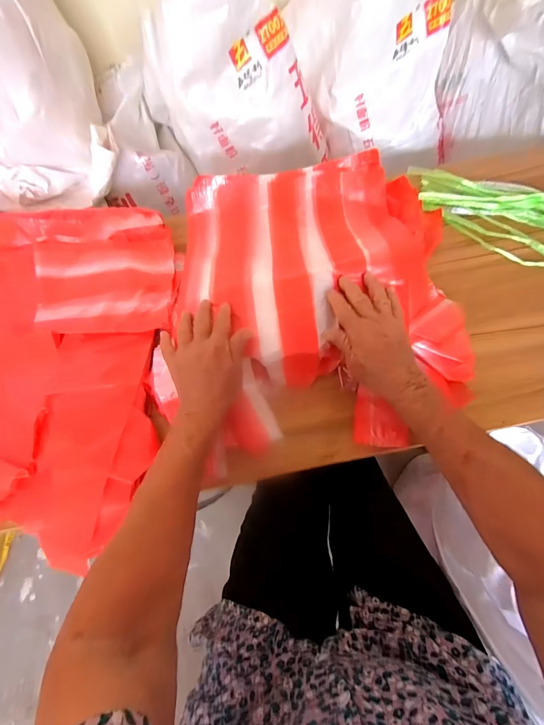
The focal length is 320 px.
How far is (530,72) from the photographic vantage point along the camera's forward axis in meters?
0.638

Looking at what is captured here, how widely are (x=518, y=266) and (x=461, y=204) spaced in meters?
0.143

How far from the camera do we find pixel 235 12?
19.66 inches

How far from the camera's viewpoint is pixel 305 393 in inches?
16.66

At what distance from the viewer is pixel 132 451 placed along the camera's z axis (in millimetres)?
385

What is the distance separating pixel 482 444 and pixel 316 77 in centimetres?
78.2

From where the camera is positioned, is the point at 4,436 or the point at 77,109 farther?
the point at 77,109

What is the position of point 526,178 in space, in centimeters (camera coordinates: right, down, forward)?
(58.1, -42.0, 72.6)

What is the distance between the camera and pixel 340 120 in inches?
28.06

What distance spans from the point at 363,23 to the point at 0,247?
742mm

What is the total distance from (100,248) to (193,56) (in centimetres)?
35.6

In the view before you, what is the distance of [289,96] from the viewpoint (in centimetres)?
60.7

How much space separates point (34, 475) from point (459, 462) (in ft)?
1.526

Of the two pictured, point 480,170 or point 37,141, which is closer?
point 37,141

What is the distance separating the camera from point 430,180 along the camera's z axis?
1.924ft

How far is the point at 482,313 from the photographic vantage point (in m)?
0.554

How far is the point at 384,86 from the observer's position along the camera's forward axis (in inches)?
26.07

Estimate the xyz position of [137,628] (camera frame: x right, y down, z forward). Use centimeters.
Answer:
(-9.8, 19.4, 23.3)

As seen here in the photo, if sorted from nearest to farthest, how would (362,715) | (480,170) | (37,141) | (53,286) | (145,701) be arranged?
(145,701) < (362,715) < (53,286) < (37,141) < (480,170)

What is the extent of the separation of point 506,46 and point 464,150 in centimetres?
17.7

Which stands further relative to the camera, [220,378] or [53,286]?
[53,286]

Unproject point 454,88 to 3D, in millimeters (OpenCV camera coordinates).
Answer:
(405, -607, 705)

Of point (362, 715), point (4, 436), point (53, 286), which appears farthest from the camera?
point (53, 286)
